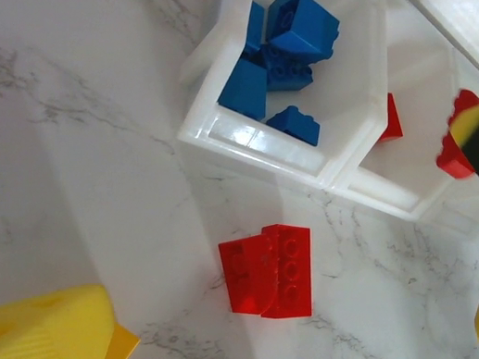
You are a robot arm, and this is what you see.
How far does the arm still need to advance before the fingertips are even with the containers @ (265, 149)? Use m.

0.156 metres

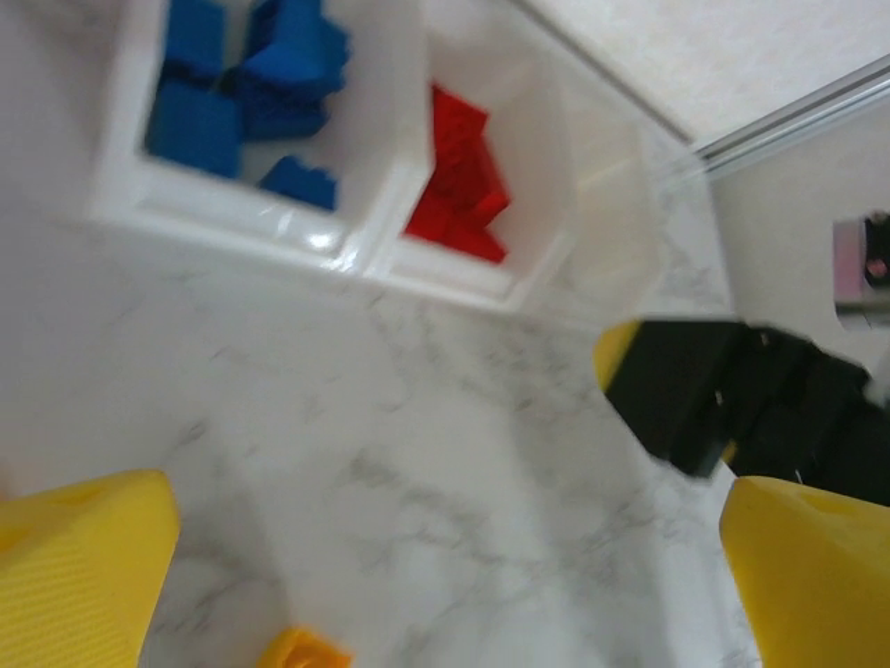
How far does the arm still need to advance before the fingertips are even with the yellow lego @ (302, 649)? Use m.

0.062 metres

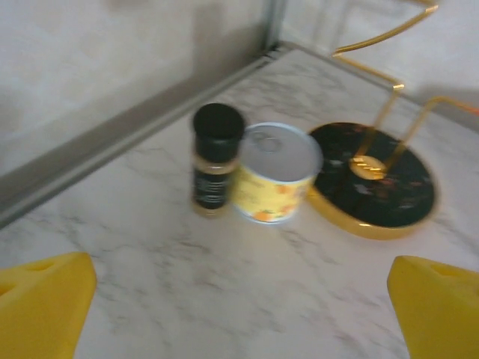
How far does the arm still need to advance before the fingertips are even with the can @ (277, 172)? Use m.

0.147 metres

